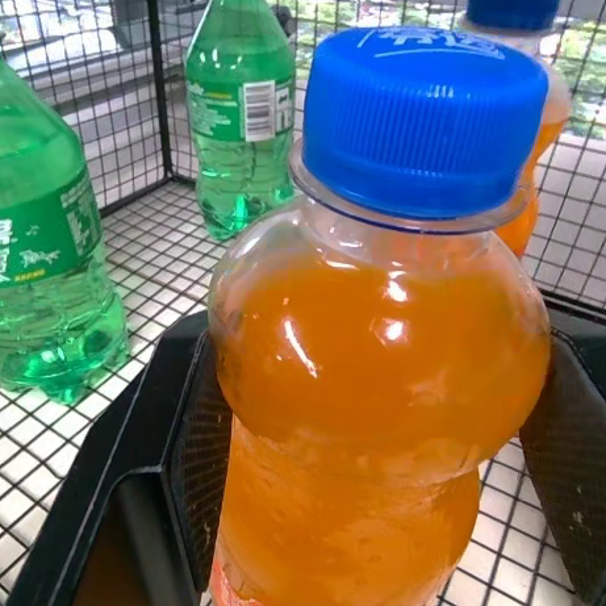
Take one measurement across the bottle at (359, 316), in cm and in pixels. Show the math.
Real span ≈ 5.1 cm
Endpoints: (209, 316), (547, 316)
Apparent span = 547 − 209 = 338 px
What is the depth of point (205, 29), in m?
0.283
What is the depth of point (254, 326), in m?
0.073
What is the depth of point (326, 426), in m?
0.070
